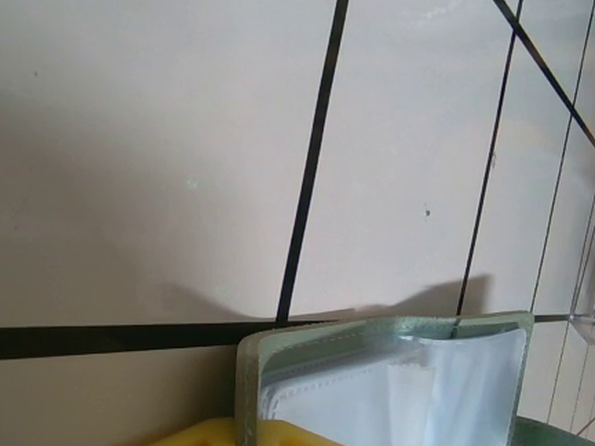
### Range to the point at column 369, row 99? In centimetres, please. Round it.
I'd say 12cm.

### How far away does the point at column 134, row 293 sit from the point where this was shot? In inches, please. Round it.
Looks like 3in.

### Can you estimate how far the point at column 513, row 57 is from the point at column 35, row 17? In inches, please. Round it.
Around 7in.

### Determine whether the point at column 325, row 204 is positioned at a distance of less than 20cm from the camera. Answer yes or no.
Yes.

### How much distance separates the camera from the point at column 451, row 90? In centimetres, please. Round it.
I'd say 16cm.

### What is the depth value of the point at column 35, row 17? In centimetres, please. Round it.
Roughly 6cm from the viewpoint.

